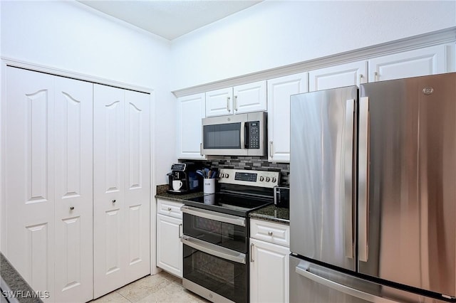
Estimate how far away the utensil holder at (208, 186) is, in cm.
284.4
